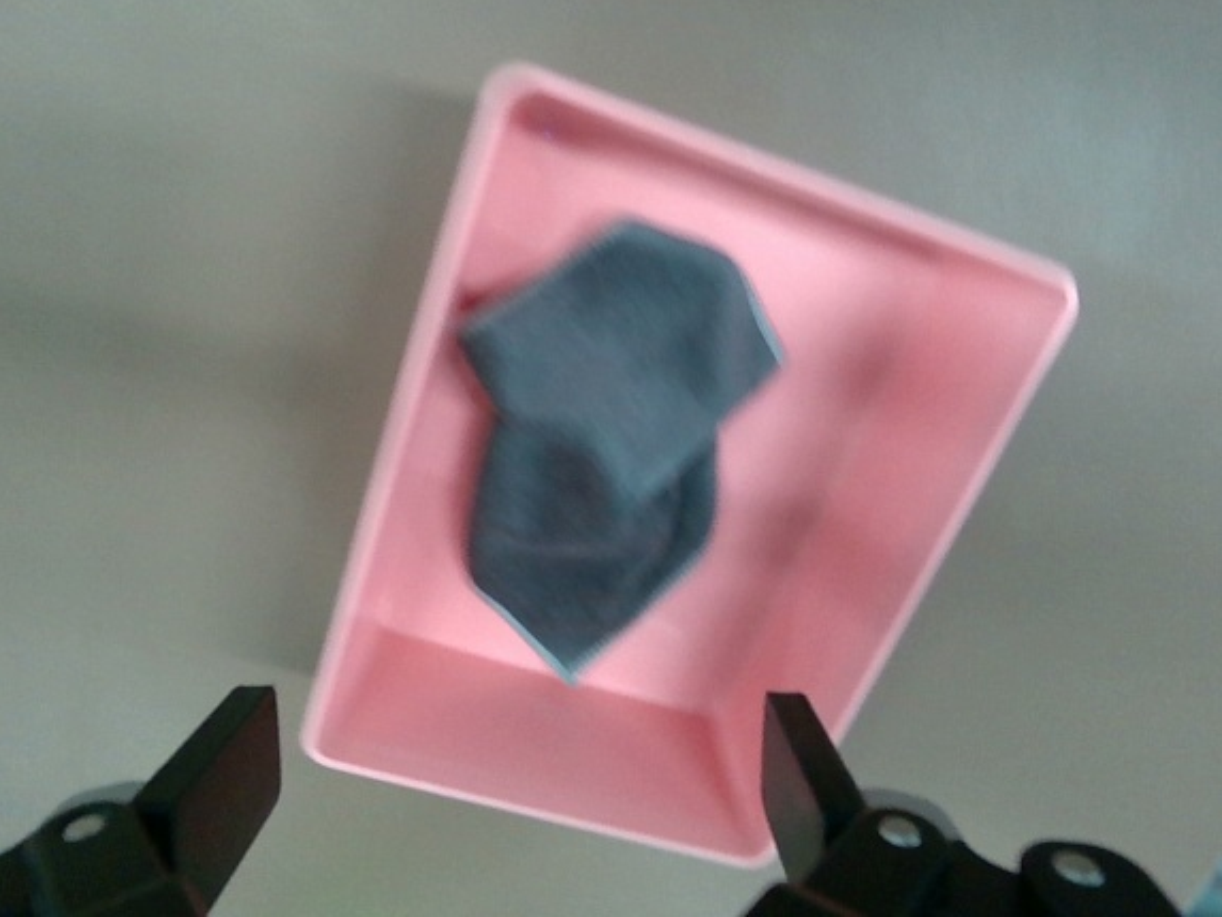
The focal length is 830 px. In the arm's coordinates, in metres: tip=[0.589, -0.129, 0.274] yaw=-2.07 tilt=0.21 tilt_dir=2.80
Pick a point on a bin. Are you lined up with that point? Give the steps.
Bin: at (536, 758)
Where the gripper would land: (537, 367)
Offset right in the image ≈ -0.006 m
Offset up in the image ≈ -0.204 m
Image right, in the arm's axes = (cos(yaw), sin(yaw)) = (cos(-2.07), sin(-2.07)) = (-0.479, -0.878)
Image up, in the arm's axes = (-sin(yaw), cos(yaw)) = (0.878, -0.479)
Move = offset right · image right + offset up · image up = -0.006 · (-0.479, -0.878) + (-0.204) · (0.878, -0.479) = (-0.176, 0.103) m
Goal = tip + move = (0.589, -0.129) + (-0.176, 0.103) = (0.413, -0.026) m
Length of the move = √((-0.176)² + 0.103²) = 0.204 m
Lined up (within 0.02 m)? 0.204 ≥ 0.02, so no
